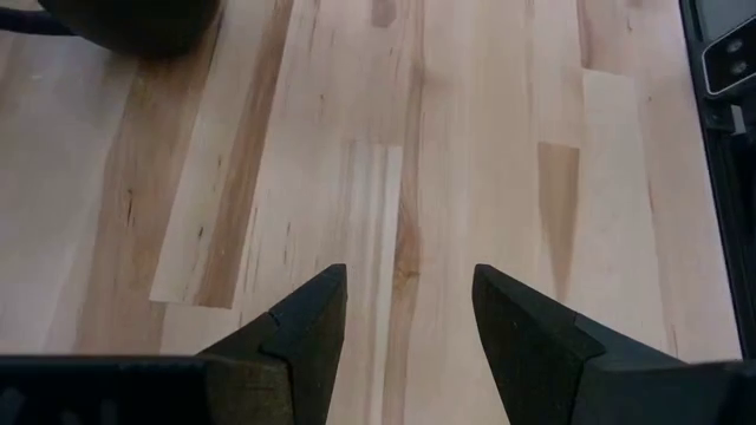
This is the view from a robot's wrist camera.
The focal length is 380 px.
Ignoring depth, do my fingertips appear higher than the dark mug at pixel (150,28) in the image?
No.
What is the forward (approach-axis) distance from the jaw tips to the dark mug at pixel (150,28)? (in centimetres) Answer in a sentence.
Along the tool axis, the dark mug at pixel (150,28) sits beyond the tool tip by 14.0 cm.
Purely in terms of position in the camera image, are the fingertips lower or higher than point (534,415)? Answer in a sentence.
In the camera image, the fingertips appear higher than point (534,415).
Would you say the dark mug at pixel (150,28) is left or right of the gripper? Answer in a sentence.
Aligning the TCP with the dark mug at pixel (150,28) requires a shift to the left.
